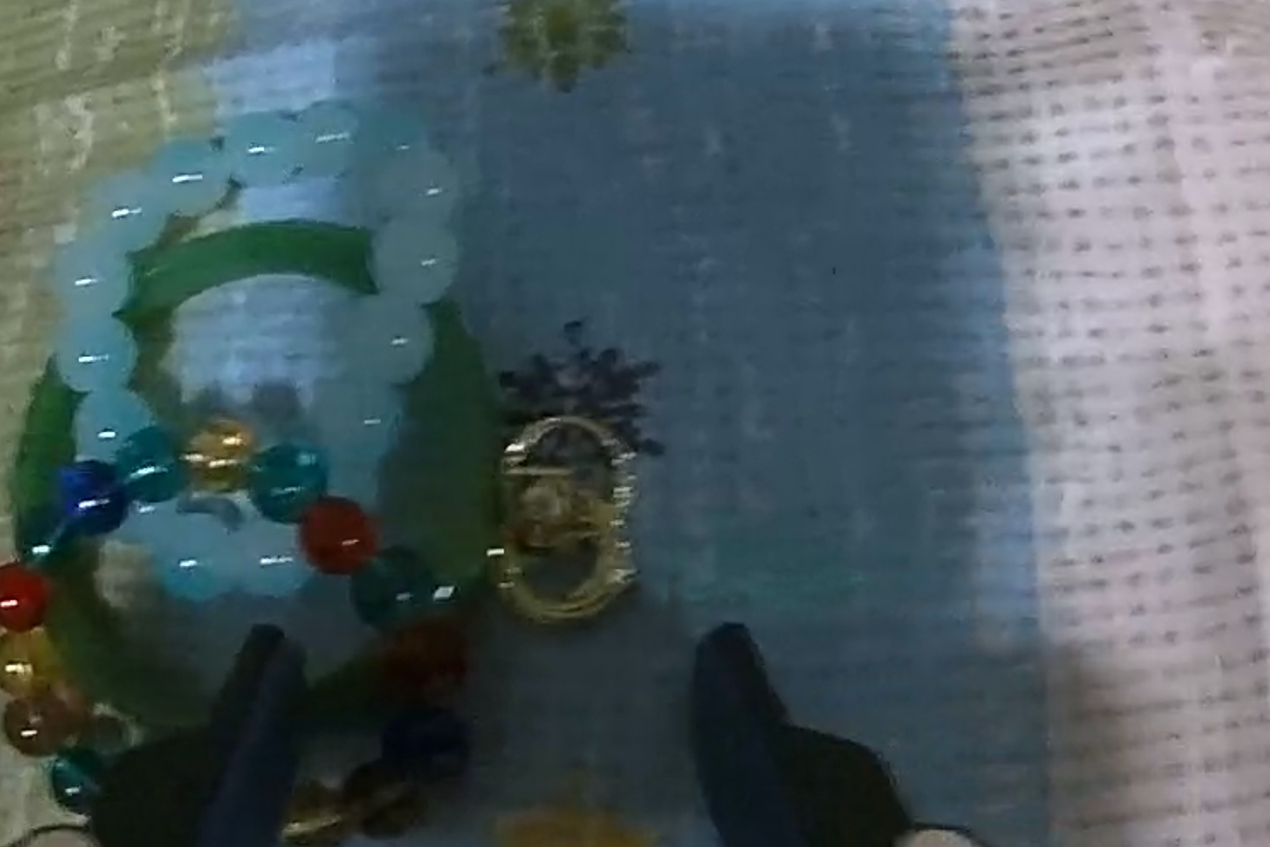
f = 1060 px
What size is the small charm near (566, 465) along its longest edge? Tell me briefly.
Maybe 26 millimeters.
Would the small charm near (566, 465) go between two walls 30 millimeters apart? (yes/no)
yes
